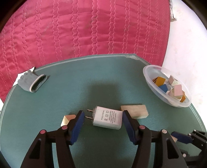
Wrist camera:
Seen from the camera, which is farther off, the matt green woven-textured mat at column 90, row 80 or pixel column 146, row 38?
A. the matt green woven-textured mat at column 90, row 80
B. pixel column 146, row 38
B

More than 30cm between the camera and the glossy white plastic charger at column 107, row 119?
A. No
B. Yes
A

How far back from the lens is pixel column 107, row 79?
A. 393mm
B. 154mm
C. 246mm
C

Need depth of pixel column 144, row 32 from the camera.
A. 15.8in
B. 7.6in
A

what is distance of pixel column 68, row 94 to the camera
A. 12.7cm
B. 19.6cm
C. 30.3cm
B

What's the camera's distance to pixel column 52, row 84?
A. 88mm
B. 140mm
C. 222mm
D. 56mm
C

